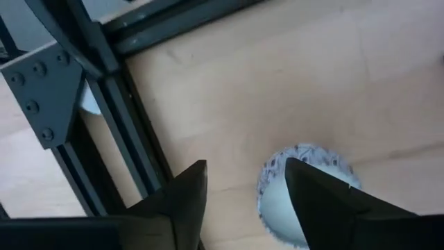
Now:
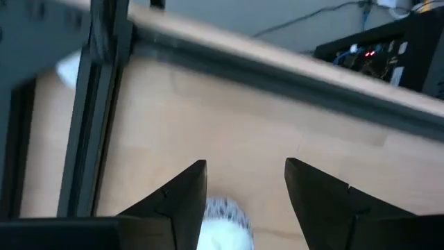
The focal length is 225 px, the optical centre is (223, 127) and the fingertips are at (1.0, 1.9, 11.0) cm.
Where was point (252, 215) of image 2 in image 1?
[342, 149]
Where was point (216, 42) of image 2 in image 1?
out of view
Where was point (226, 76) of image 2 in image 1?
[222, 12]
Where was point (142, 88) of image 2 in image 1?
[156, 81]
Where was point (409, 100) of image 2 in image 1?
out of view
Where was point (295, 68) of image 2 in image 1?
out of view
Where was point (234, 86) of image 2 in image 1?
[236, 18]
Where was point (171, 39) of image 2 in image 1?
[136, 13]
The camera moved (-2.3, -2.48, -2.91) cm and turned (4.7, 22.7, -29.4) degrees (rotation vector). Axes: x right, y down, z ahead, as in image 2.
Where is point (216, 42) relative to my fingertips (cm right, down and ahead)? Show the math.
Match in image 1: out of view, so can't triangulate
Depth ≈ 14.0 cm
Right of the camera = (x − centre x) × depth / focal length = (216 − 223) × 14.0 / 225 = -0.4 cm
Down from the camera = (y − centre y) × depth / focal length = (42 − 127) × 14.0 / 225 = -5.3 cm
From the fingertips = (right, down, depth) − fingertips = (-0.4, -5.3, 14.0) − (1.0, 1.9, 11.0) = (-1.4, -7.2, 3.0) cm
Would closing now pinch that exact spot? no
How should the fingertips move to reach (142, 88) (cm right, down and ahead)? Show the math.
Match in image 1: (156, 81)
Lens distortion: small
With the camera's turn undone = (156, 81) rotated by (-4.7, -22.7, 29.4) degrees = (83, 36)
Disparity in x = 83 − 142 = -59 px
Pixels from centre = 83 − 223 = -140 px
Depth = (focal length × move right − pixels from centre × move ahead) / disparity = (225 × (-2.3) − (-140) × (-2.91)) / (-59) = (-517.5 − 407.4) / (-59) = -924.9 / (-59) = 15.7 cm
Right of the camera = (x − centre x) × depth / focal length = (142 − 223) × 15.7 / 225 = -5.7 cm
Down from the camera = (y − centre y) × depth / focal length = (88 − 127) × 15.7 / 225 = -2.7 cm
From the fingertips = (right, down, depth) − fingertips = (-5.7, -2.7, 15.7) − (1.0, 1.9, 11.0) = (-6.7, -4.6, 4.7) cm
Would closing now pinch that exact spot? no
